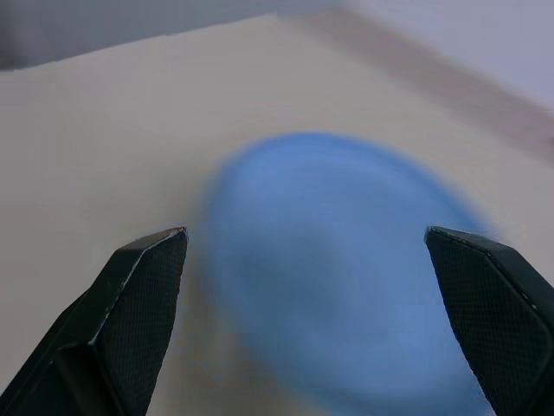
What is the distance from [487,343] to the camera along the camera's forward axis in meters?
0.072

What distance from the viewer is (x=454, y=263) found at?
0.087 metres

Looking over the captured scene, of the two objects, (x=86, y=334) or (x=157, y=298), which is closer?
(x=86, y=334)

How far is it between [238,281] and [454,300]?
103 mm

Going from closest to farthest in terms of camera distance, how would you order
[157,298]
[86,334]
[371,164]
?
1. [86,334]
2. [157,298]
3. [371,164]

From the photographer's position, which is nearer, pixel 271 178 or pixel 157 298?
pixel 157 298

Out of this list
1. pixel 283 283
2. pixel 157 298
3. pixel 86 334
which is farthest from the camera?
pixel 283 283

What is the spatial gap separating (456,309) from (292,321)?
0.087m

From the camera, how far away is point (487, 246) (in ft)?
0.259

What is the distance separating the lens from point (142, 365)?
70mm

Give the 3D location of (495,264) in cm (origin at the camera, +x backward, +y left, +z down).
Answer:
(-7.2, -4.7, 1.2)

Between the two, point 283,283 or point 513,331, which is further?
point 283,283

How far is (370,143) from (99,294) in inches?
11.19

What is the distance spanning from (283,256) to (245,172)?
5.8 centimetres

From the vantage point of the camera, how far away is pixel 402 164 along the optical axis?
0.259 metres

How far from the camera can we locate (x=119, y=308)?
2.46 inches

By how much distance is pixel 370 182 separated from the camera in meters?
0.252

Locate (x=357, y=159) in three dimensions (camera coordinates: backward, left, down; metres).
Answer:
(-0.253, -0.059, -0.036)

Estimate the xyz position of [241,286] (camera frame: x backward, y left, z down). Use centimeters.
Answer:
(-16.4, 1.7, 3.7)

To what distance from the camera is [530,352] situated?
0.061m

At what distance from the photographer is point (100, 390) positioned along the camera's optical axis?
59mm

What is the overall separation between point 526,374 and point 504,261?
0.022 meters

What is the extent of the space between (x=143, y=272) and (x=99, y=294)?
0.033 feet
